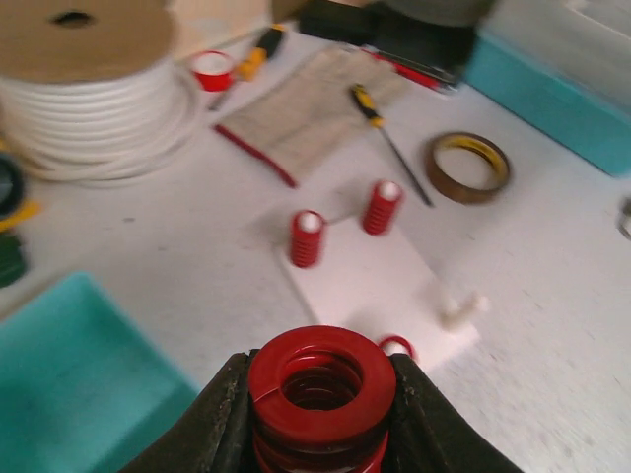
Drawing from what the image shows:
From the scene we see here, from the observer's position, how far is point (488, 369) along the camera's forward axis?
1.091ft

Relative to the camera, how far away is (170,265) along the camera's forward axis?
35.3 cm

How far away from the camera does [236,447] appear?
0.066 metres

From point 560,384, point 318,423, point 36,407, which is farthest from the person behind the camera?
point 560,384

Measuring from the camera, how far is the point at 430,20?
51.2cm

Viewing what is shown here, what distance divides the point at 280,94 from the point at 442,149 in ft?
0.681

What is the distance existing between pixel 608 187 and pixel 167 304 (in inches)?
20.62

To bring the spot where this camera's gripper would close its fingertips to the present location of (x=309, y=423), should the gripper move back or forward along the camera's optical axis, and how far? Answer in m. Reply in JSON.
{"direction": "back", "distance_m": 0.025}

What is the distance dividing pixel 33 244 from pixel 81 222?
0.044 meters

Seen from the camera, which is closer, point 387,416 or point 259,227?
point 387,416

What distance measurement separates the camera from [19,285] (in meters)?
0.326

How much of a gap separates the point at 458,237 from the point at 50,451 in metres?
0.391

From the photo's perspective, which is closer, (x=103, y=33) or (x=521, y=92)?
(x=103, y=33)

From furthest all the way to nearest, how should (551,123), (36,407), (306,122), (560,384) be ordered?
(551,123) > (306,122) > (560,384) > (36,407)

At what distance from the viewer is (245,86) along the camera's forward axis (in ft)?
1.603

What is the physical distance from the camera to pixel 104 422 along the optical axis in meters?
0.276

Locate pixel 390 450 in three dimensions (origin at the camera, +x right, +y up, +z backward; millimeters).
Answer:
(14, -44, -80)

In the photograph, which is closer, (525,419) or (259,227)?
(525,419)

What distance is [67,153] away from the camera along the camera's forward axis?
1.144ft

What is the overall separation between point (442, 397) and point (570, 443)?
0.328 m

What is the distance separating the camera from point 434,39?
0.575 m

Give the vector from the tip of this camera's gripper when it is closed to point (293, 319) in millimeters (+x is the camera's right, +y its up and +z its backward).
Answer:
(-26, -35, -242)

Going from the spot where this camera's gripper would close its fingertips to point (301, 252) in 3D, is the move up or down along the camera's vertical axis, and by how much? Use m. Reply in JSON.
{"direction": "up", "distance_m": 0.024}

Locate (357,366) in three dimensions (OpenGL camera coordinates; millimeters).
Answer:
(8, -27, -83)

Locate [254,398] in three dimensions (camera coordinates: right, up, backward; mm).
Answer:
(-13, -30, -74)

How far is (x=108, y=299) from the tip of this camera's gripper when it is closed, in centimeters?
22.1

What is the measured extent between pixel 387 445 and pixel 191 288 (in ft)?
0.954
